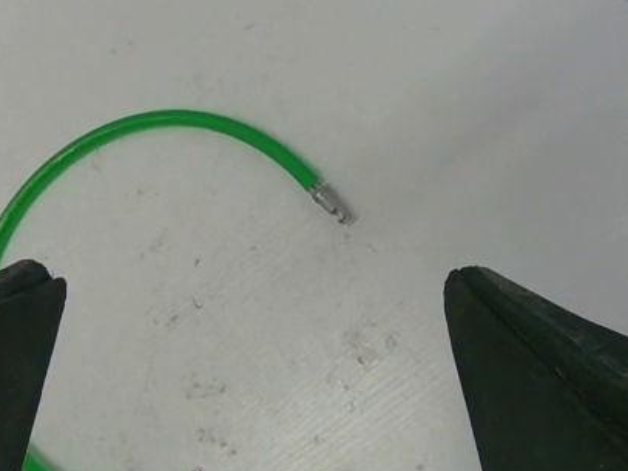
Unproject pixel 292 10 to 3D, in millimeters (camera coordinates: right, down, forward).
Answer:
(-16, -164, 478)

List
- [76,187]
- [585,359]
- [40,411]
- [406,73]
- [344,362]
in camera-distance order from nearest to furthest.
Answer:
[585,359] → [344,362] → [406,73] → [40,411] → [76,187]

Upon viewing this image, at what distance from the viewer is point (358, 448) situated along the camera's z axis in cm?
39.8

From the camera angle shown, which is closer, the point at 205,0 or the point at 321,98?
the point at 321,98

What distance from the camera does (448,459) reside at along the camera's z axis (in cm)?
38.2

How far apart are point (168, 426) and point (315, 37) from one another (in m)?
0.282

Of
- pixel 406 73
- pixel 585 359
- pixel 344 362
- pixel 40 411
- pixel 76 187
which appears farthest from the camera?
pixel 76 187

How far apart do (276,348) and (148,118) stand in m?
0.201

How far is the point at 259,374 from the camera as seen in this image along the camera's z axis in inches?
16.76

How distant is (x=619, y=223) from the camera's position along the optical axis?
38.0cm

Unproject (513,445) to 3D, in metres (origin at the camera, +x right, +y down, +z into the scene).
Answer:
(0.033, 0.035, 0.117)

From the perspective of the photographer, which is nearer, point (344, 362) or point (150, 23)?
point (344, 362)

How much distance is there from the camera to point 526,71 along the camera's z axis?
0.414 m

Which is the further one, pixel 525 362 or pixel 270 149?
pixel 270 149

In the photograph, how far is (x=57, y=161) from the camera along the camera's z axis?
514 millimetres

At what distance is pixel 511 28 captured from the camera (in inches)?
16.62

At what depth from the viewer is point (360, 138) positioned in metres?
0.439

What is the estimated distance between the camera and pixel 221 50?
49.0 centimetres

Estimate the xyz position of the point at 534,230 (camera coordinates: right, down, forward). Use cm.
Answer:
(12.5, -0.3, 39.3)

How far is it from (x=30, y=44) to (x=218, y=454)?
14.96 inches

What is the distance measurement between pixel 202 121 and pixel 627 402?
1.397ft

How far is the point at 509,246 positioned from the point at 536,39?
0.131 metres

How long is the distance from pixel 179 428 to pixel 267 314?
3.68 inches
